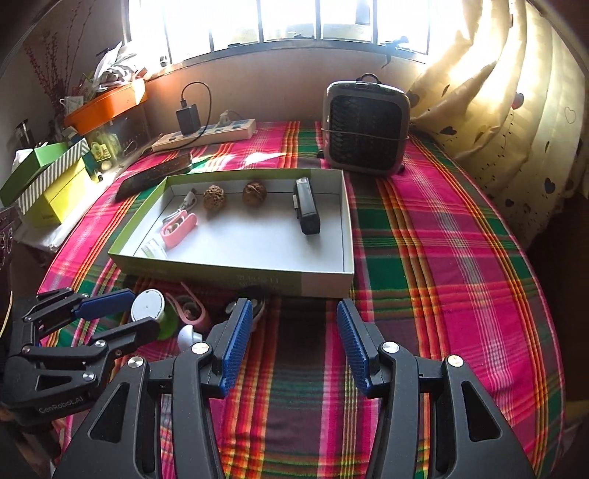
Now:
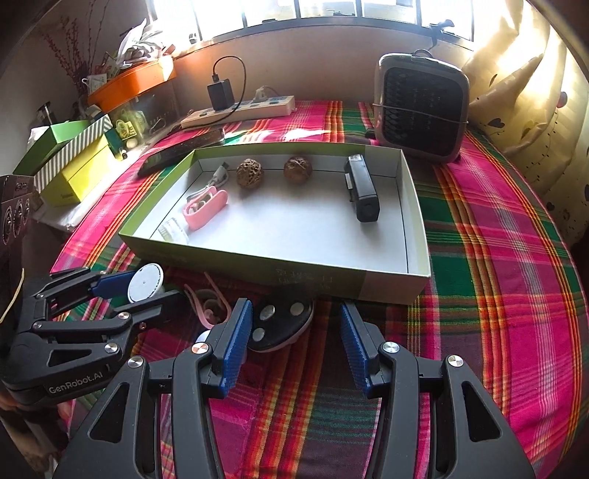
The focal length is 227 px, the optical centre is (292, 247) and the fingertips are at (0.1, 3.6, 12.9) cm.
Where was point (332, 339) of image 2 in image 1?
[283, 327]
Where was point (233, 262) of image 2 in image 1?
[204, 272]
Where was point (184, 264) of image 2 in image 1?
[164, 276]
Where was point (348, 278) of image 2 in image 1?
[293, 279]
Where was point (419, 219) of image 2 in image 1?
[349, 229]
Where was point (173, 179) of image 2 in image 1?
[150, 205]
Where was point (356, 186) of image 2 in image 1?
[301, 206]
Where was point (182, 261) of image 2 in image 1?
[162, 273]
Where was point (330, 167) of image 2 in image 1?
[282, 188]
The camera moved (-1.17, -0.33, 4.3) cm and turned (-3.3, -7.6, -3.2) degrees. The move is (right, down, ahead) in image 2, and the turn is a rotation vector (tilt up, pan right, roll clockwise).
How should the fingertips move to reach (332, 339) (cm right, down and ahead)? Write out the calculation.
In image 1: (283, 327)
Lens distortion: too large to triangulate
Depth by eye ≈ 12.7 cm
Right of the camera ≈ 2.4 cm
Down from the camera ≈ 5.6 cm
Offset = (right, down, depth) − fingertips = (2.4, 5.6, 12.7) − (0.1, 3.6, 12.9) = (2.3, 2.0, -0.2) cm
Would closing now pinch that exact spot? maybe
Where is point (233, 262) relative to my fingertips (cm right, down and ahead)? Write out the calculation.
In image 1: (204, 272)
Lens distortion: small
Corrected for the turn = (204, 272) rotated by (3.3, 7.6, 3.2) degrees = (237, 254)
Parallax in y = 254 − 262 = -8 px, too small to triangulate
Depth by eye ≈ 13.7 cm
Right of the camera = (x − centre x) × depth ÷ focal length = (233 − 292) × 13.7 ÷ 227 = -3.6 cm
Down from the camera = (y − centre y) × depth ÷ focal length = (262 − 247) × 13.7 ÷ 227 = 0.9 cm
Offset = (right, down, depth) − fingertips = (-3.6, 0.9, 13.7) − (0.1, 3.6, 12.9) = (-3.7, -2.7, 0.8) cm
Would closing now pinch that exact spot? no
